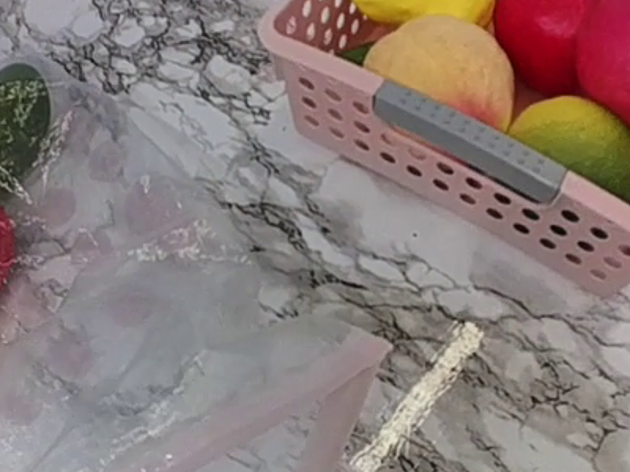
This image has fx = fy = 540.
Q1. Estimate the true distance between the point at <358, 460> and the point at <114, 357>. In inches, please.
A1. 5

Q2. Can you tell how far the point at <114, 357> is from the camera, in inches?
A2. 10

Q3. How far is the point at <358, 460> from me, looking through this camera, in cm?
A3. 23

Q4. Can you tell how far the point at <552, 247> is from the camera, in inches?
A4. 10

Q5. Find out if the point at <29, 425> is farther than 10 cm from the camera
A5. yes

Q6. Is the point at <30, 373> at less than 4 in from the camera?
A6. no

